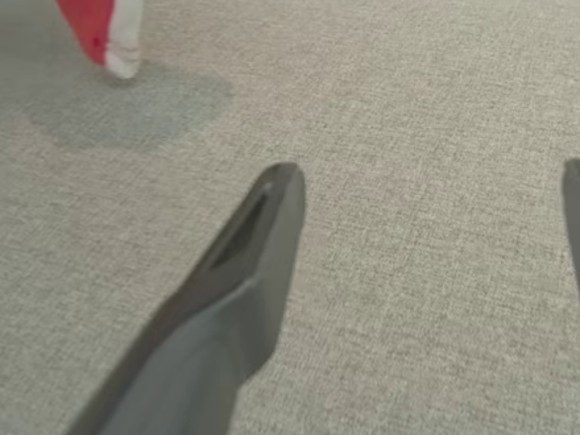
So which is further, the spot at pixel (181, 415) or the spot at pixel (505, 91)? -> the spot at pixel (505, 91)
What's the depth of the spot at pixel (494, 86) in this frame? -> 27.3 cm
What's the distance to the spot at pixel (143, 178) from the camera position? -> 26.3 cm
